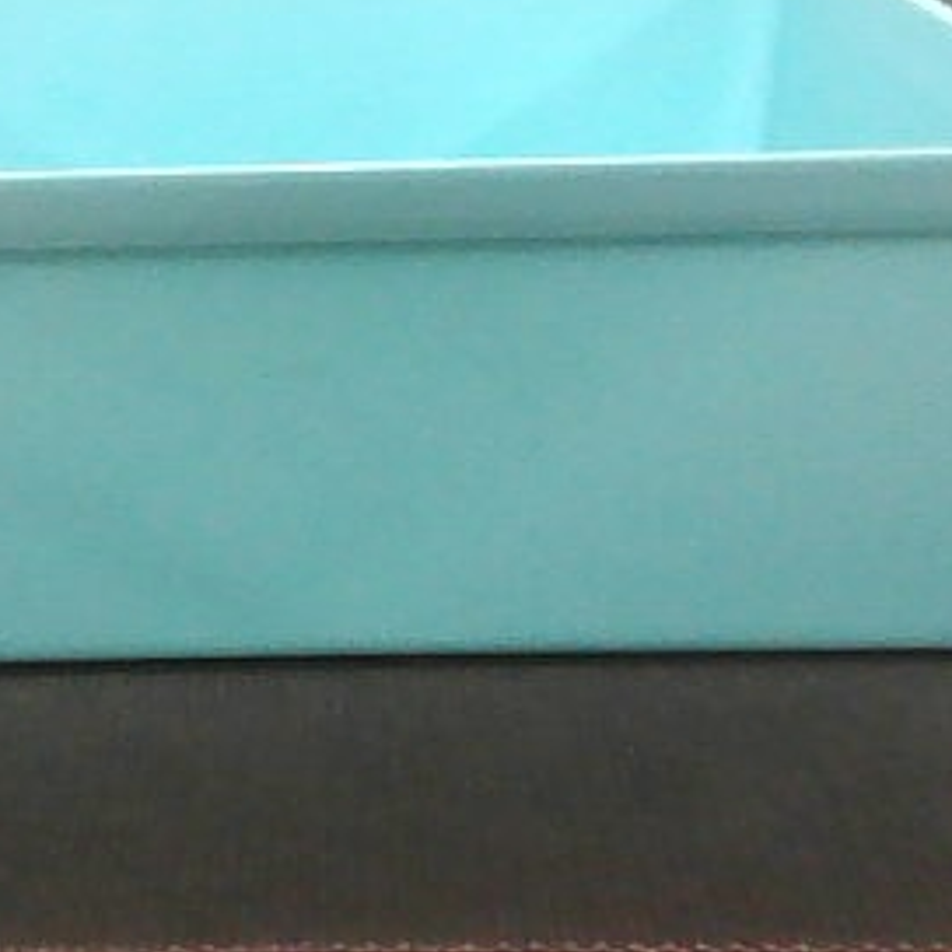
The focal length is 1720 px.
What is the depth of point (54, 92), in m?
0.51
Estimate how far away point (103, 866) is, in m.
0.28
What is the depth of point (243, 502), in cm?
31.4
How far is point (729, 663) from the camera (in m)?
0.32
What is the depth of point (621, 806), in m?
0.29
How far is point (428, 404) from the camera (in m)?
0.30
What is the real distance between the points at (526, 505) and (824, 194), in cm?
7.5
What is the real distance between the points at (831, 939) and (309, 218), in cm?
13.9
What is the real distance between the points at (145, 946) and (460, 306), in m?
0.12
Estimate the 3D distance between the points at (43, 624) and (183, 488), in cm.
3.9
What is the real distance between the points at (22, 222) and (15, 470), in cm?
4.9
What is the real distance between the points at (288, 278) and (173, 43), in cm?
23.2
